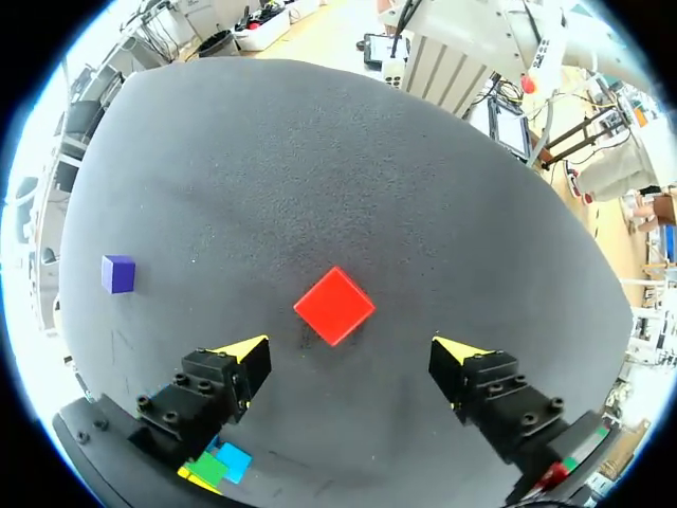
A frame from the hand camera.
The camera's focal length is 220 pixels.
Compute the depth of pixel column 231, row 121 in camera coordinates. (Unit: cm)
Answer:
14.2
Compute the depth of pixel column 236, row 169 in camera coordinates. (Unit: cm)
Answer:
14.1
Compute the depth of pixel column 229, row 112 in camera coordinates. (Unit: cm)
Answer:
14.3
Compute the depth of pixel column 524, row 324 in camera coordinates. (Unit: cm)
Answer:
13.3
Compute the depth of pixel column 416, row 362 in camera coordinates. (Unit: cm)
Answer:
13.5
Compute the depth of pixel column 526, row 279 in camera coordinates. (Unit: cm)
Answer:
13.4
